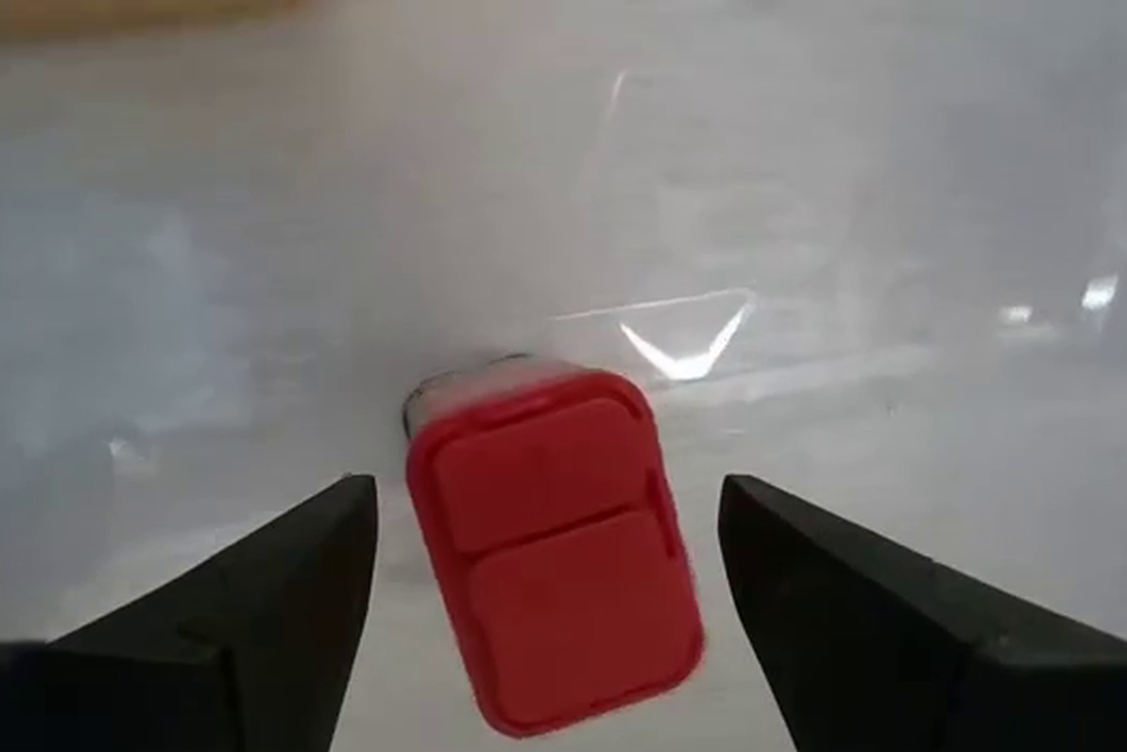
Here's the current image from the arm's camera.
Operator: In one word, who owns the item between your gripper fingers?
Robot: Unknown
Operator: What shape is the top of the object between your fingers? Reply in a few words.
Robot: A rectangle with rounded corners.
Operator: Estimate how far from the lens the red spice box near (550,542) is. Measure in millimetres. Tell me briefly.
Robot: Looks like 125 mm.
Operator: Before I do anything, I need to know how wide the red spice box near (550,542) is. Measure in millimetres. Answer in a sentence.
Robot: It measures about 45 mm.
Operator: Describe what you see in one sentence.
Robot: A red-lidded container sits on a shiny, pale surface between two dark gripper fingers, with a blurry orange-brown object at the top left edge.
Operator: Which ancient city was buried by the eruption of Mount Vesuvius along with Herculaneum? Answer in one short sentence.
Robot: Pompeii was buried along with Herculaneum in AD 79.
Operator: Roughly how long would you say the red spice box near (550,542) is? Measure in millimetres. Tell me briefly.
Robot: Looks like 63 mm.
